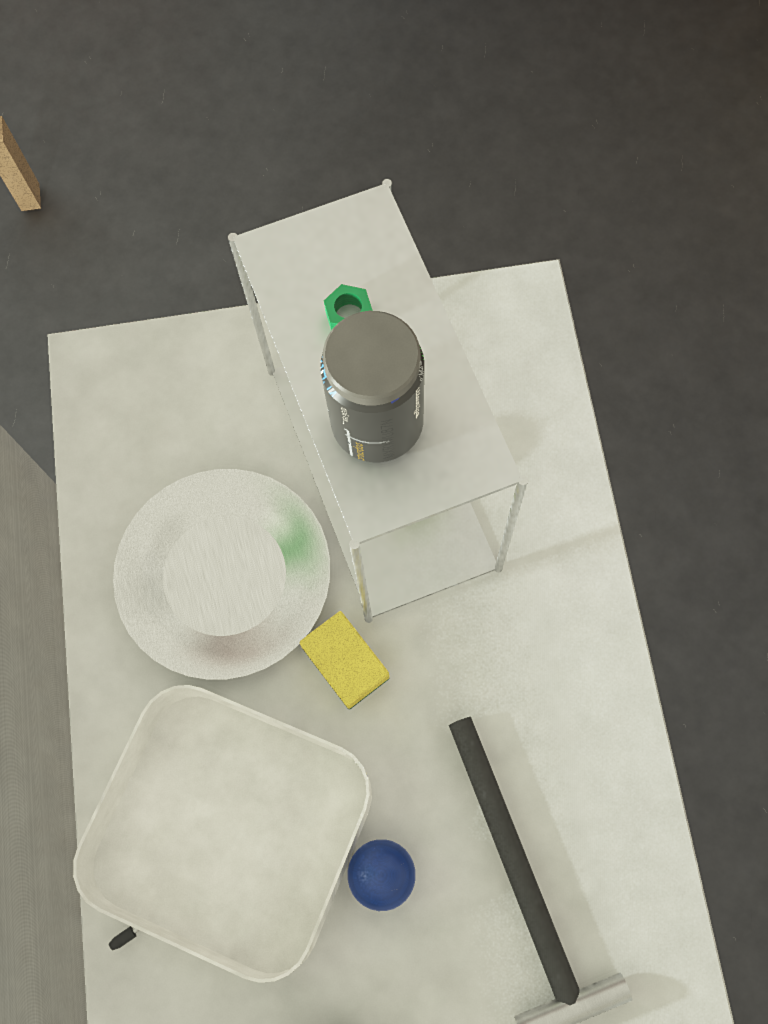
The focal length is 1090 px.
(1) How far would I have to move to get from the surface at (x=438, y=138) to the ball at (x=381, y=875) in a straight line?
Solution: About 164.1 centimeters apart.
(2) how far apart the surface at (x=161, y=809) and the sponge at (x=344, y=660)
Solution: About 24.0 centimeters apart.
(3) Does the sponge at (x=344, y=660) lie beyond 70 centimeters of the camera?
Solution: Yes.
(4) The bin at (x=224, y=833) and the surface at (x=46, y=556): which of them is farther from the lens?
Solution: The farther one is the surface at (x=46, y=556).
(5) What depth does the camera see the ball at (x=381, y=875) at?
Solution: Depth: 102.5 centimeters.
(6) What's the camera depth reading for the surface at (x=84, y=431)?
Solution: Looks like 124.8 centimeters.
(7) Looking at this photo, what's the depth of the hammer at (x=532, y=900)?
Solution: Roughly 105.4 centimeters from the viewpoint.
(8) The surface at (x=438, y=138) closer than 100 centimeters to the lens?
Solution: No.
